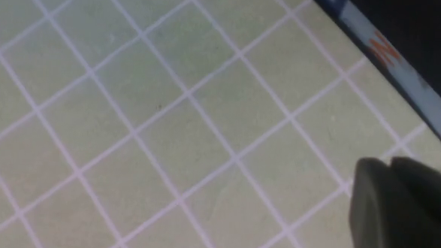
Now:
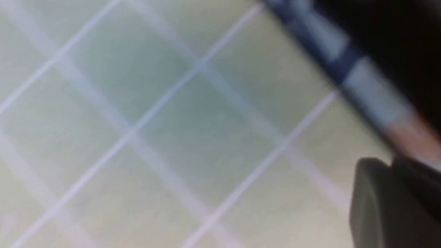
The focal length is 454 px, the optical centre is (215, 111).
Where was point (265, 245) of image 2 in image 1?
[271, 72]
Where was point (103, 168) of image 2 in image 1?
[172, 14]
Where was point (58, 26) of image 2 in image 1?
out of view
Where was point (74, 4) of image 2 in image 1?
out of view
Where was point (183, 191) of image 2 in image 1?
[223, 34]
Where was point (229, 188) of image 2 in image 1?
[253, 36]
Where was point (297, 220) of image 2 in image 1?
[293, 60]
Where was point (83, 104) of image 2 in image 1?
out of view
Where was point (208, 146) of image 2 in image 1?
[243, 8]
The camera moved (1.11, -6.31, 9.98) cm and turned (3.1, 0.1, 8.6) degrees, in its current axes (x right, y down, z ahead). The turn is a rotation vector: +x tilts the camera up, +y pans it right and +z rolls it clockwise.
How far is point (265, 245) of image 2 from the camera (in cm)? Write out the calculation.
Same point in image 1: (271, 72)
Lens distortion: small
With the camera's turn undone = (271, 72) rotated by (-3.1, -0.1, -8.6) degrees = (265, 89)
Shift in y = 89 - 245 = -156 px
Pixels from centre = 89 - 111 = -22 px
Depth = (focal length · move down - pixels from centre · move ahead) / shift = (454 · (-6.31) - (-22) · 9.98) / (-156) = (-2864.74 - (-219.56)) / (-156) = -2645.18 / (-156) = 17.0 cm
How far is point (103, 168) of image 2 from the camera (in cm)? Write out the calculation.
Same point in image 1: (172, 14)
Lens distortion: small
With the camera's turn undone = (172, 14) rotated by (-3.1, -0.1, -8.6) degrees = (160, 47)
Shift in y = 47 - 168 = -121 px
Pixels from centre = 47 - 111 = -64 px
Depth = (focal length · move down - pixels from centre · move ahead) / shift = (454 · (-6.31) - (-64) · 9.98) / (-121) = (-2864.74 - (-638.72)) / (-121) = -2226.02 / (-121) = 18.4 cm
